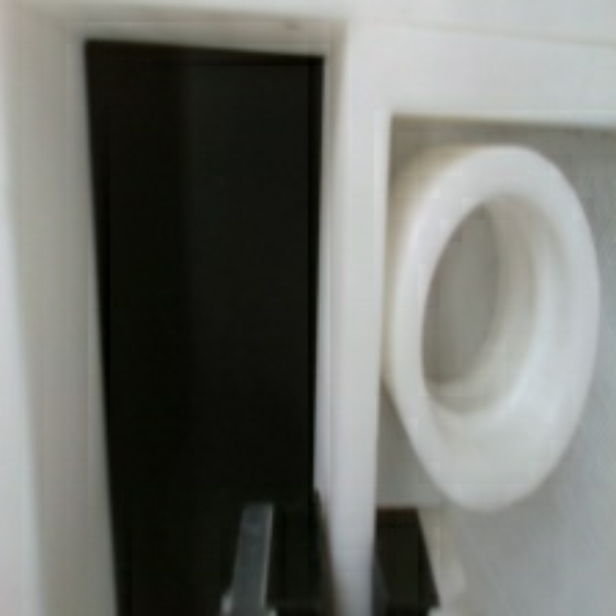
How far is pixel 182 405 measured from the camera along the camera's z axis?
0.113m

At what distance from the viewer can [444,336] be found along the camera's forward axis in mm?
114
